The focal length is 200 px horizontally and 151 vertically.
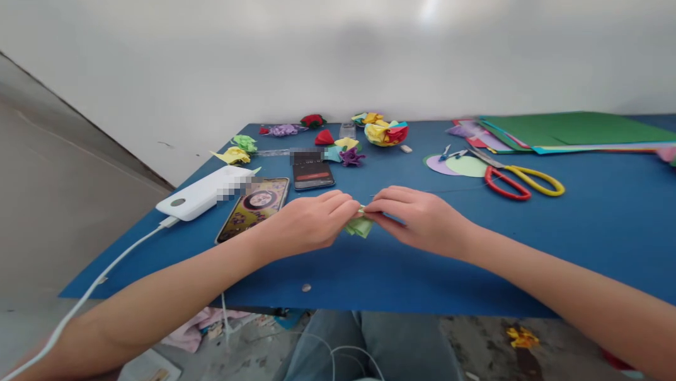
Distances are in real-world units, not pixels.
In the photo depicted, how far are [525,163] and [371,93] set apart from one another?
0.491 meters

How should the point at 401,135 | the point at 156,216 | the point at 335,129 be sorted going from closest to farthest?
1. the point at 156,216
2. the point at 401,135
3. the point at 335,129

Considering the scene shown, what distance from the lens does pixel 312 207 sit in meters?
0.203

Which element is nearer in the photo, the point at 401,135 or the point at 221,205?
the point at 221,205

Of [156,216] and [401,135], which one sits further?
[401,135]

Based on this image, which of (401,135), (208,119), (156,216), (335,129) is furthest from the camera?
(208,119)

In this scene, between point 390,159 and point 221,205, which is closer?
point 221,205

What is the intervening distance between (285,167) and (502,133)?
1.773 feet

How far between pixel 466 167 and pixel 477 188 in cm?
7.5

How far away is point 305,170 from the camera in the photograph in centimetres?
39.7

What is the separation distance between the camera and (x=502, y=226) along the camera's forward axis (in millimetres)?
283

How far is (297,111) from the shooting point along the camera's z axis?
62.6cm

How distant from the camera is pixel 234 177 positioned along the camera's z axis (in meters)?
0.369

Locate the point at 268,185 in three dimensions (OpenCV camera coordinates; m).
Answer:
(-0.126, -0.013, 0.368)

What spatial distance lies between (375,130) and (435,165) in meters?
0.161

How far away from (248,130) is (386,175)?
0.474 metres

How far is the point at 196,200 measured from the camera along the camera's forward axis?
32.6 centimetres

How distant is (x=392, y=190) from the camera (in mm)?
219

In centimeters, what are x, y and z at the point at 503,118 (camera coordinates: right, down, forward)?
(46.7, -26.9, 53.3)

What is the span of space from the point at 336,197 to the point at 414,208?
79mm

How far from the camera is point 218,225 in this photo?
304 mm

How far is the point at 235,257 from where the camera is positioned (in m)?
0.202

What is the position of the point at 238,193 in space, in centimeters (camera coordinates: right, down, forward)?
(-17.3, 0.5, 35.5)
